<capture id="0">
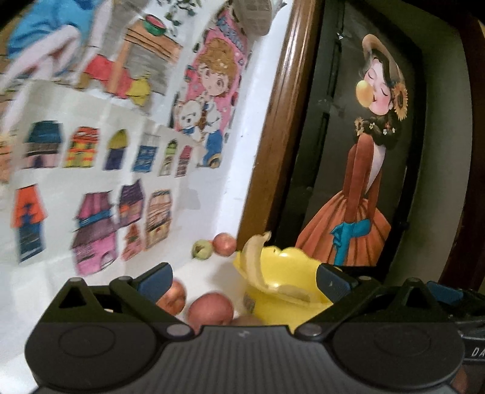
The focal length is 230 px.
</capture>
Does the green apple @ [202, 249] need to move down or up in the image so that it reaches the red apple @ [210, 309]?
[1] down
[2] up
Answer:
1
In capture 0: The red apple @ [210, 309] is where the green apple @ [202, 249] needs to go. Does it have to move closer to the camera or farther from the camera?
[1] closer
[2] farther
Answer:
1
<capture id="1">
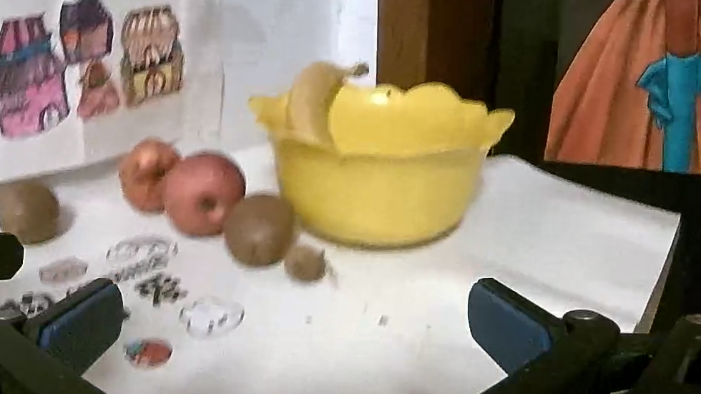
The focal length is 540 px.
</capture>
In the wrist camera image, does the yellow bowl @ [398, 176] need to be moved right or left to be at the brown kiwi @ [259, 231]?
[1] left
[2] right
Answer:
1
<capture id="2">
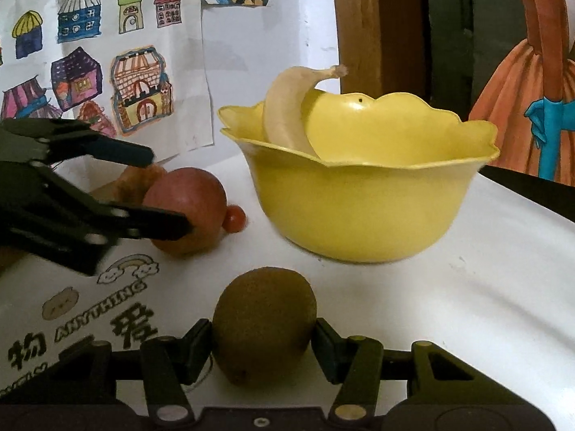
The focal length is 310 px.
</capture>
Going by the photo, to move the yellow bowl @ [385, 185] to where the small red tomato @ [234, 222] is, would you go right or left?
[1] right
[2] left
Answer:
2
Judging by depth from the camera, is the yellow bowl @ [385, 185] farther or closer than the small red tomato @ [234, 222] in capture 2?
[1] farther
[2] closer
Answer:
2
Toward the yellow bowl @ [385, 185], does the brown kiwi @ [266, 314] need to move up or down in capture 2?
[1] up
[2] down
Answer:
1
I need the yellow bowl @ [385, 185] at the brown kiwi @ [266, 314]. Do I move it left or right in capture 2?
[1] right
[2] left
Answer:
2
